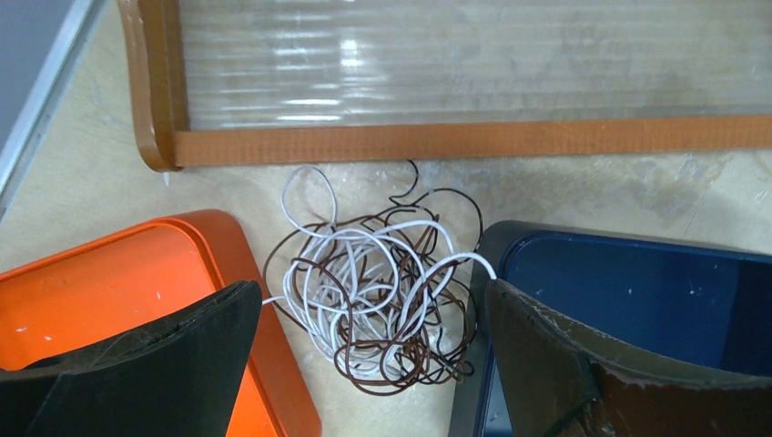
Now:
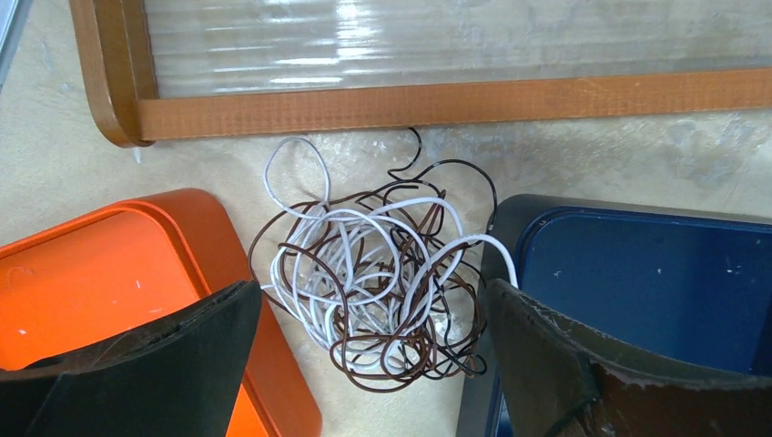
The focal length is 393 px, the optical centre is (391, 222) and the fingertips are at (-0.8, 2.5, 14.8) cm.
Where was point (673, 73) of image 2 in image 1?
[633, 119]
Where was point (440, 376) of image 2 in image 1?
[433, 382]
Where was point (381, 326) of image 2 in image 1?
[381, 334]
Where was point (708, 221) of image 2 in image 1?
[672, 246]
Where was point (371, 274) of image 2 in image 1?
[372, 287]
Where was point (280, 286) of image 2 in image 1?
[291, 298]
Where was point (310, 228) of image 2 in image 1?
[321, 245]
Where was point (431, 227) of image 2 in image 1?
[426, 247]
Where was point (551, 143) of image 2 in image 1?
[531, 176]
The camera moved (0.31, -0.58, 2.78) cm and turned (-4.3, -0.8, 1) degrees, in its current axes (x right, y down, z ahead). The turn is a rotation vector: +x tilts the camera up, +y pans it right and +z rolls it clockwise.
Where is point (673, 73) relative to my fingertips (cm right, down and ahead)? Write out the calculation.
In image 1: (633, 119)
Lens distortion: small
Without the rotation = (633, 119) rotated by (4.3, 0.8, -1) degrees = (644, 81)
Parallax in x = 644 - 673 = -29 px
Pixels from centre = 644 - 391 = 253 px
Depth = (focal length * move right - pixels from centre * move ahead) / parallax = (393 * 0.31 - 253 * 2.78) / (-29) = (121.83 - 703.34) / (-29) = -581.51 / (-29) = 20.1 cm
Right of the camera ≈ 14.7 cm
Down from the camera ≈ -7.7 cm
Offset = (right, down, depth) - fingertips = (14.7, -7.7, 20.1) - (-0.8, 2.5, 14.8) = (15.5, -10.2, 5.3) cm
Would closing now pinch that exact spot? no
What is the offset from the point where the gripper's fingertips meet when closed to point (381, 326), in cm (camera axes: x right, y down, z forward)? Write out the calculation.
In image 1: (381, 334)
Lens distortion: small
Without the rotation = (381, 334) rotated by (4.3, 0.8, -1) degrees = (388, 303)
Parallax in y = 303 - 326 = -23 px
Pixels from centre = 303 - 222 = 81 px
Depth = (focal length * move down - pixels from centre * move ahead) / parallax = (393 * (-0.58) - 81 * 2.78) / (-23) = (-227.94 - 225.18) / (-23) = -453.12 / (-23) = 19.7 cm
Right of the camera = (x - centre x) * depth / focal length = (381 - 391) * 19.7 / 393 = -0.5 cm
Down from the camera = (y - centre y) * depth / focal length = (326 - 222) * 19.7 / 393 = 5.2 cm
Offset = (right, down, depth) - fingertips = (-0.5, 5.2, 19.7) - (-0.8, 2.5, 14.8) = (0.3, 2.7, 4.9) cm
Would closing now pinch that exact spot? no
